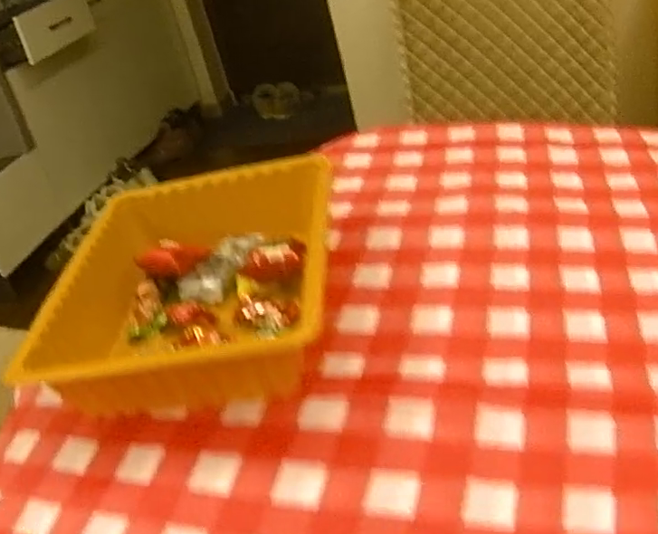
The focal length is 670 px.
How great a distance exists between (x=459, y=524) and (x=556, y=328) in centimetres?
17.7

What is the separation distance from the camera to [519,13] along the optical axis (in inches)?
48.05

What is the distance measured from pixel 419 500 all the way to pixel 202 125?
3.12 meters

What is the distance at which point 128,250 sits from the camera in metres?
0.62

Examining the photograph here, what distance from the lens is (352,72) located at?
1.62 metres

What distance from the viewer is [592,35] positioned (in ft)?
3.93

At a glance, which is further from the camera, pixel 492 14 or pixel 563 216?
pixel 492 14

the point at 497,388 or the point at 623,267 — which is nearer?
the point at 497,388

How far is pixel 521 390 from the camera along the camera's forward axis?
16.39 inches

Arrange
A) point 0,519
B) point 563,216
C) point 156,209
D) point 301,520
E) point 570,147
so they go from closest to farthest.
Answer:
1. point 301,520
2. point 0,519
3. point 563,216
4. point 156,209
5. point 570,147

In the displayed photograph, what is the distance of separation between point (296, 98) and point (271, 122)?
18.6 cm

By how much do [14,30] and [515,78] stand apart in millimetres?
1747

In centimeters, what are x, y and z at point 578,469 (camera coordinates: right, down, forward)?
(14.5, 10.8, 35.7)

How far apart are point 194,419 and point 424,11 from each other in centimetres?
105.4

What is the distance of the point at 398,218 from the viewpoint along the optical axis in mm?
627

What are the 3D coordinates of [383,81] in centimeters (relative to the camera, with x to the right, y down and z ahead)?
(13.8, -44.8, 160.1)

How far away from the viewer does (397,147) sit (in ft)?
2.51

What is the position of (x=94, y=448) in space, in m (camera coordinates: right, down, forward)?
(-0.162, 0.124, 0.440)

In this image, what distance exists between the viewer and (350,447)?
0.40 m

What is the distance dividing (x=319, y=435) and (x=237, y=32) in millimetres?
3256

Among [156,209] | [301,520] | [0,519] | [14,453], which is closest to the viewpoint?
[301,520]

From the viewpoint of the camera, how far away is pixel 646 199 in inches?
23.12

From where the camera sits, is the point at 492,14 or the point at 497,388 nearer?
the point at 497,388
